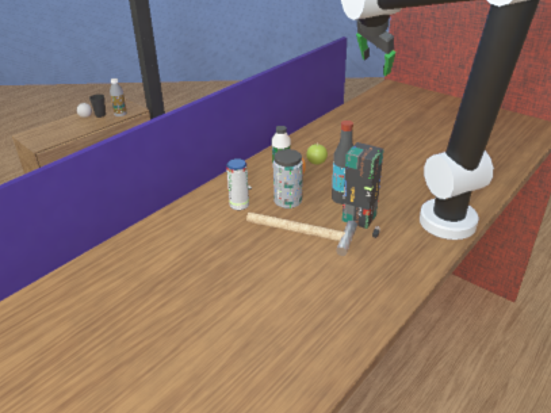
Question: Between the can at pixel <237, 184> and the surface at <462, 58>, how far is it, in m?
Answer: 1.08 meters

Question: Less than 0.5 meters from the camera: is that where the hammer at pixel <309, 229> is? (yes/no)
Answer: no

Question: Can you estimate how far the jar at pixel <287, 178> is from the box at pixel <362, 183>, in m?
Answer: 0.20 meters

Question: Say whether the jar at pixel <287, 178> is located less than 3.1 meters from the camera that shot this. (yes/no)
Answer: yes

Question: Could you check if the box at pixel <362, 183> is closer to the camera than 0.6 meters? (yes/no)
Answer: no

Question: Taking the surface at <287, 167> as the reference, how far behind it is the surface at <256, 169> in depth, in m?
Answer: 0.24 meters

